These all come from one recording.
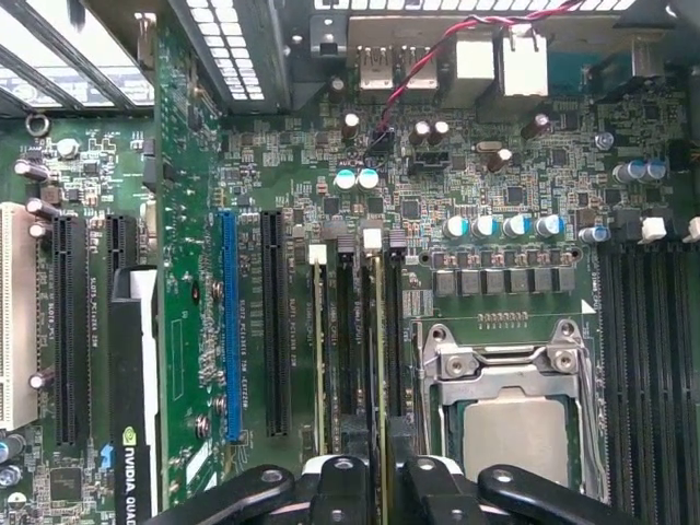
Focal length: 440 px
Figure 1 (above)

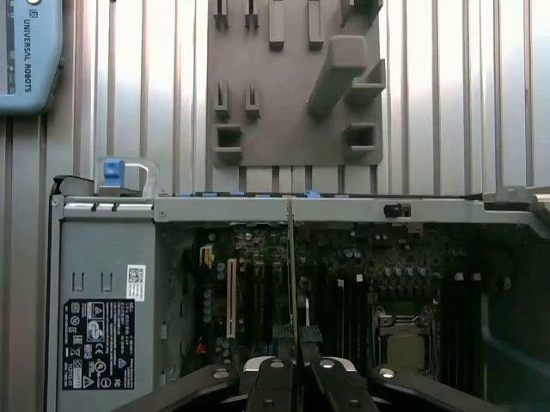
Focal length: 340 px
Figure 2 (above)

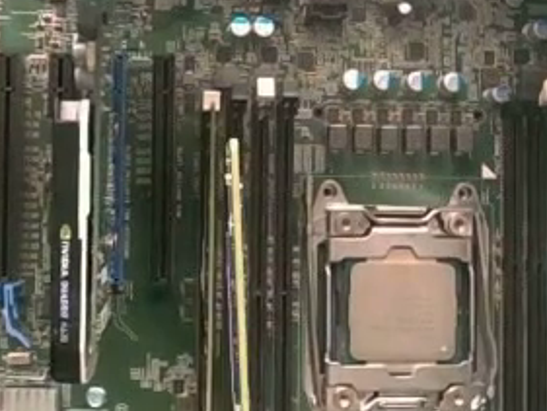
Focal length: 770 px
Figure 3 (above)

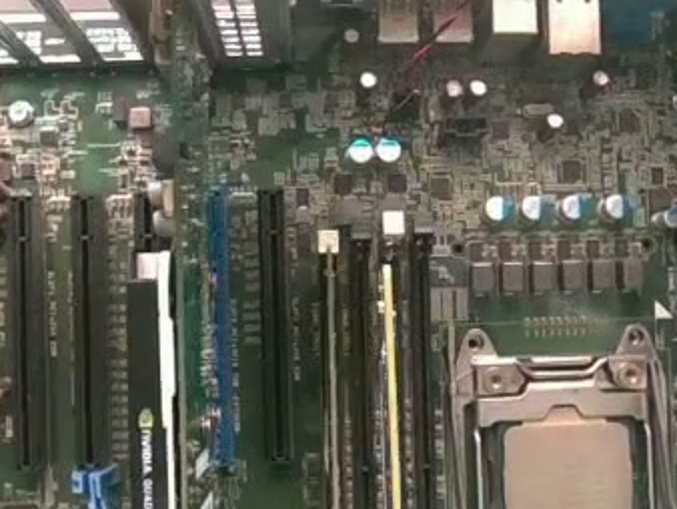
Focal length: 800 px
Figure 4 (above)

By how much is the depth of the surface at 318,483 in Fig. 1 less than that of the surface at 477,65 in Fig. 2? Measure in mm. 325
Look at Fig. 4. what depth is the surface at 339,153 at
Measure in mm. 274
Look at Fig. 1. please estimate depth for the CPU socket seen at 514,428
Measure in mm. 176
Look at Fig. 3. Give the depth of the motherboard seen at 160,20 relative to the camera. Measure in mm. 307
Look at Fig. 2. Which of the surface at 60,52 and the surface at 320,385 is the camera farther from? surface at 60,52
